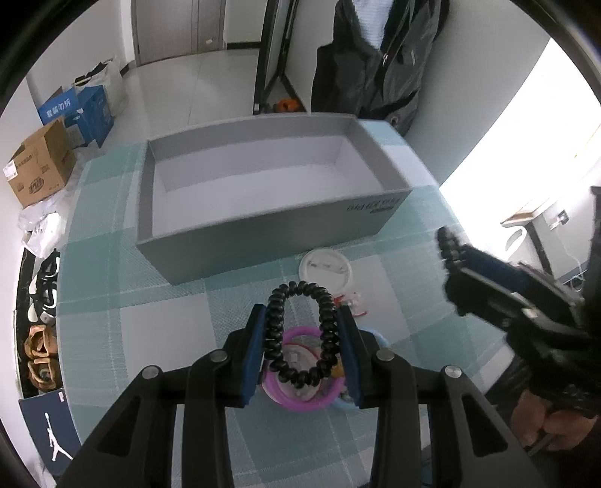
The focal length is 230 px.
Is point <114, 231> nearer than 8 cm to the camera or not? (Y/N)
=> N
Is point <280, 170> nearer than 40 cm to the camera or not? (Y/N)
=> Y
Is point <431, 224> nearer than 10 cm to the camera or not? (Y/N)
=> N
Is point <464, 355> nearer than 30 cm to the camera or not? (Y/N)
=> Y
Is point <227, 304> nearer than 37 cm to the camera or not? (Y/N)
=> Y
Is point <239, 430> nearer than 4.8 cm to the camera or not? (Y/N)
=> N
